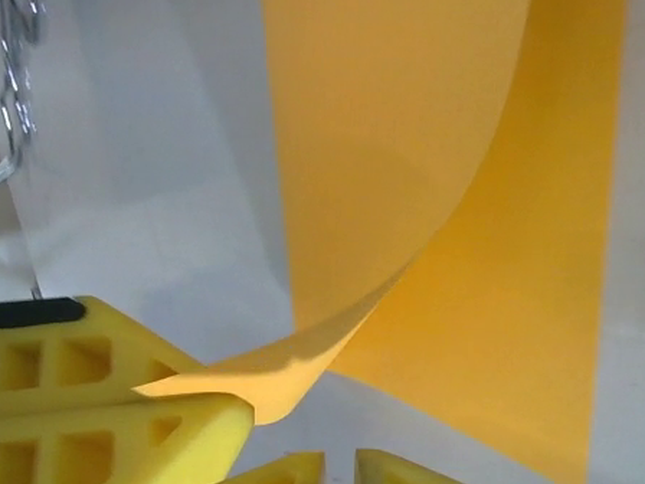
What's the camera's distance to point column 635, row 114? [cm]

9.2

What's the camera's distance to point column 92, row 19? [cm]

27.5

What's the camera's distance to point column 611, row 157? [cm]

9.7

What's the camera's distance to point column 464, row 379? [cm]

13.9

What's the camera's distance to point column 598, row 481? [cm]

11.4

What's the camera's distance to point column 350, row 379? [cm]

18.0

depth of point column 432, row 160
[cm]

12.9

